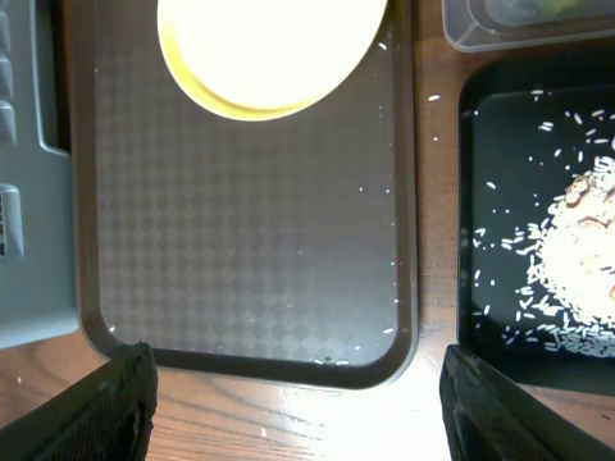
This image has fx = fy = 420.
depth of the point at 240,58 = 32.6 centimetres
camera depth of the point at 336,83 = 29.6 centimetres
range to the point at 242,53 = 32.6 centimetres
the point at 240,58 to the point at 478,149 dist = 19.2 centimetres
further back: the point at 36,91 or the point at 478,149 = the point at 36,91
